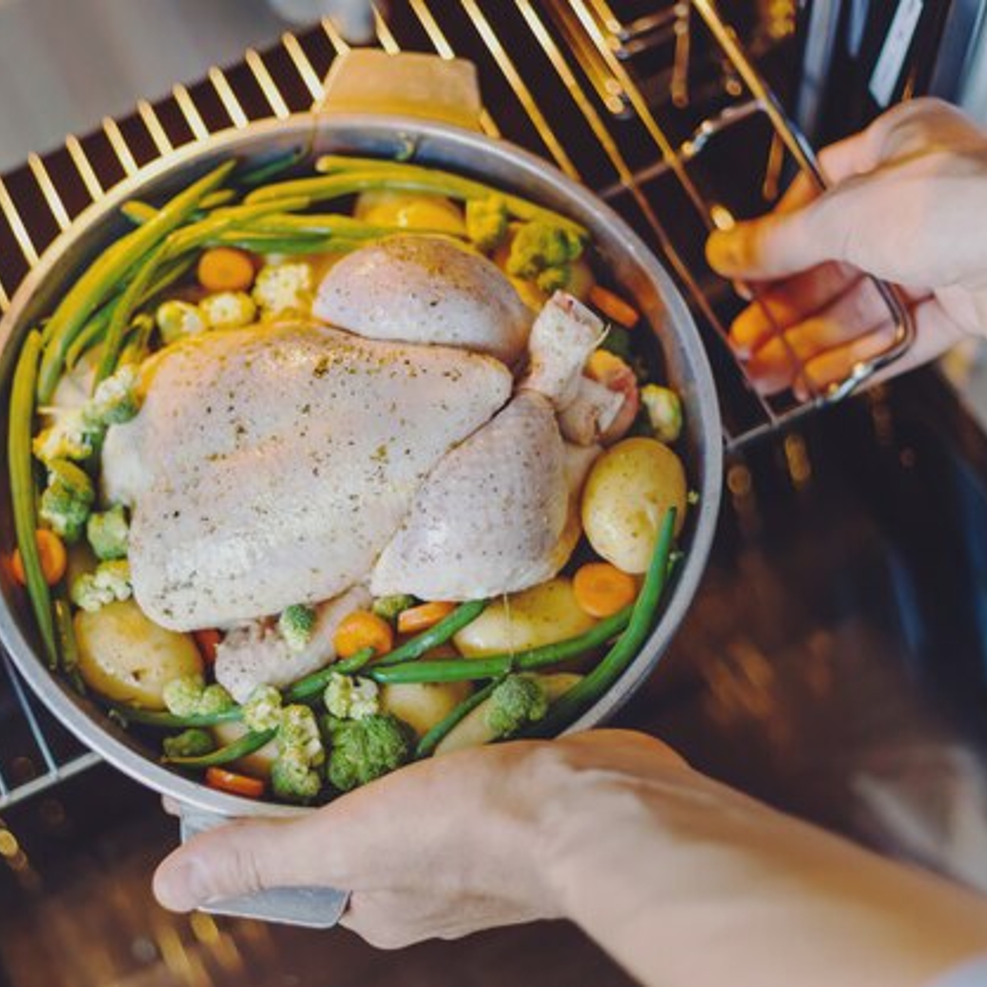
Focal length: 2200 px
### What's the distance from my viewpoint to the stainless steel pan at pixel [261, 150]? Reply in plain English.
88.7 centimeters from the camera.

### What's the depth to the raw whole chicken? Reply in plain English.
I'd estimate 80.6 centimeters.

